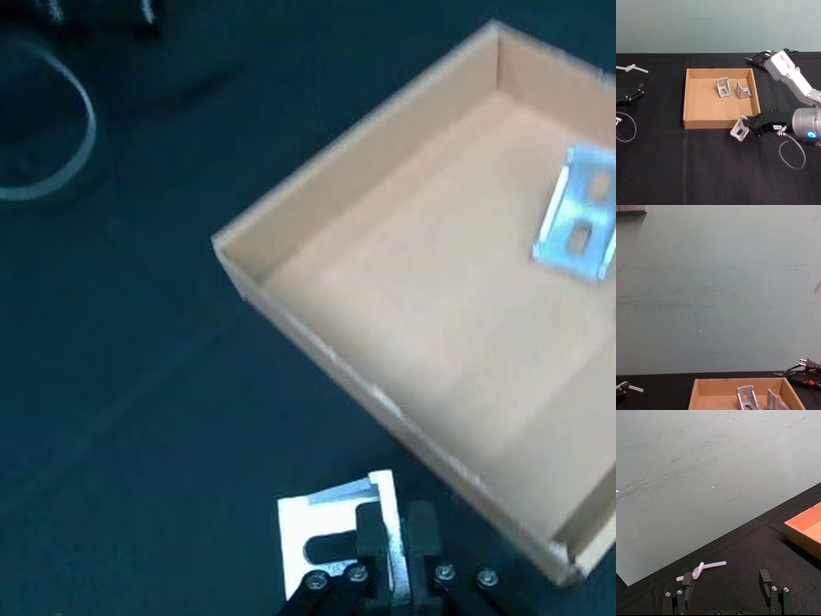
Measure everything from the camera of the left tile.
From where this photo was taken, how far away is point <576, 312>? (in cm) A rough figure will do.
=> 27 centimeters.
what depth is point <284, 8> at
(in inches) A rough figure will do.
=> 17 inches.
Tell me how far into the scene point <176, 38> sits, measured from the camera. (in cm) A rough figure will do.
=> 44 centimeters.
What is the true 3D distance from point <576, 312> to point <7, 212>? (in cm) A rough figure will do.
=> 33 centimeters.
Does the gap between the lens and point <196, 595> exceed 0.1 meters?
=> Yes.
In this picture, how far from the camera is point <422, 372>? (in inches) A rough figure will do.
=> 11 inches.
